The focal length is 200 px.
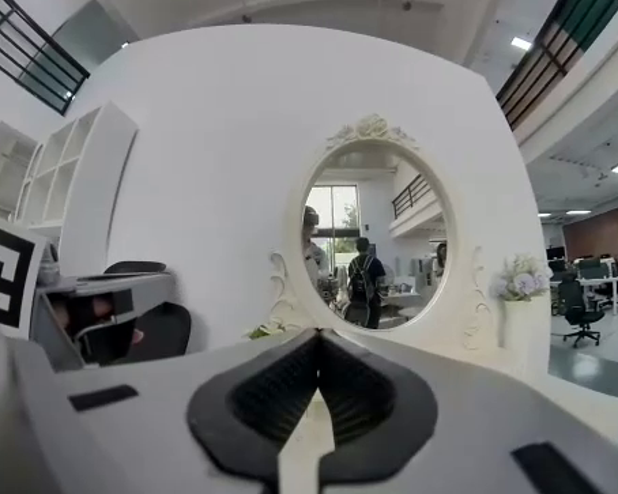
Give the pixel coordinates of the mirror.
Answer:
(370, 236)

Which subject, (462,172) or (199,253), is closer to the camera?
(462,172)

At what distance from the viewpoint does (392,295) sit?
1.764 feet

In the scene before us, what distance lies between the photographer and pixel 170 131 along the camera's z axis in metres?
0.805

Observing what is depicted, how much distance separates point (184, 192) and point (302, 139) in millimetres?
504

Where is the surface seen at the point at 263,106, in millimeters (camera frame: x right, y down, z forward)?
(-192, -560, 714)

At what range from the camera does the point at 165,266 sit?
647mm

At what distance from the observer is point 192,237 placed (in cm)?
70.0

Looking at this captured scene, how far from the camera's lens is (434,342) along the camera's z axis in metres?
0.465

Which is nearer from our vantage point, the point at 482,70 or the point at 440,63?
the point at 440,63

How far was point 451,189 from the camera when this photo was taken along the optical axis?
1.667 feet

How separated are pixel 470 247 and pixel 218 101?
1134 mm

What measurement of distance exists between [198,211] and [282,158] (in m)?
0.366

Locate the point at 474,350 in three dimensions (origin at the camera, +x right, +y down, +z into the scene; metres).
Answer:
(0.451, 0.298, 0.440)

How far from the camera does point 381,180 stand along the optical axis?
60.7cm

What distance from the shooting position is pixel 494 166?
511 millimetres

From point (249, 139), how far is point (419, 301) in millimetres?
797
